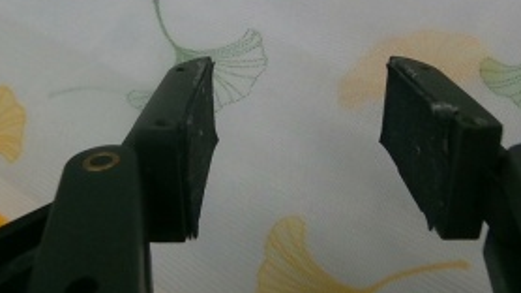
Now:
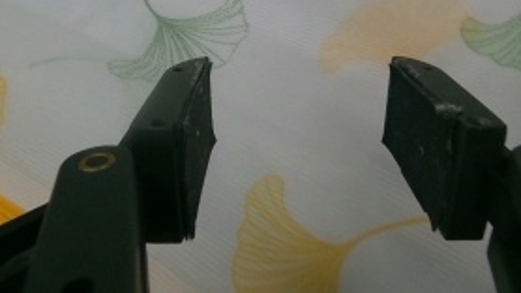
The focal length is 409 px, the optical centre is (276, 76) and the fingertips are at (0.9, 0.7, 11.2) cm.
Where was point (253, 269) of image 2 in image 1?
out of view
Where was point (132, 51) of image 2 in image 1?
[150, 82]
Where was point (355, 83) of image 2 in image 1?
[373, 120]
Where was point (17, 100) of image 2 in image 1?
[36, 130]
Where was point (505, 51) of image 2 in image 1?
out of view
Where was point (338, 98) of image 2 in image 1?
[355, 134]
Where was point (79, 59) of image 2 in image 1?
[98, 89]
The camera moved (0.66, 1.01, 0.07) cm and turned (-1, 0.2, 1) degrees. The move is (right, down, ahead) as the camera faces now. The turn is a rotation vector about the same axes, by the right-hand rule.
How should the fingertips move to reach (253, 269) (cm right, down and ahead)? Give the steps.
In image 1: out of view, so can't triangulate
Depth ≈ 12.0 cm
Right of the camera = (x - centre x) · depth / focal length = (253 - 276) · 12.0 / 409 = -0.7 cm
Down from the camera = (y - centre y) · depth / focal length = (269 - 76) · 12.0 / 409 = 5.7 cm
From the fingertips = (right, down, depth) - fingertips = (-0.7, 5.7, 12.0) - (0.9, 0.7, 11.2) = (-1.6, 5.0, 0.8) cm
Would the fingertips close on that exact spot? no
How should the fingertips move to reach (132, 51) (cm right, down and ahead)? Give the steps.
In image 1: (150, 82)
Lens distortion: small
Corrected for the turn = (150, 82) rotated by (1, -0.2, -1) degrees = (149, 77)
Parallax in y = 77 - 51 = 26 px
Pixels from centre = 77 - 76 = 1 px
Depth = (focal length · move down - pixels from centre · move ahead) / parallax = (409 · 1.01 - 1 · 0.07) / 26 = (413.09 - 0.07) / 26 = 413.02 / 26 = 15.9 cm
Right of the camera = (x - centre x) · depth / focal length = (132 - 276) · 15.9 / 409 = -5.6 cm
Down from the camera = (y - centre y) · depth / focal length = (51 - 76) · 15.9 / 409 = -1.0 cm
From the fingertips = (right, down, depth) - fingertips = (-5.6, -1.0, 15.9) - (0.9, 0.7, 11.2) = (-6.5, -1.7, 4.7) cm
Would the fingertips close on that exact spot? no
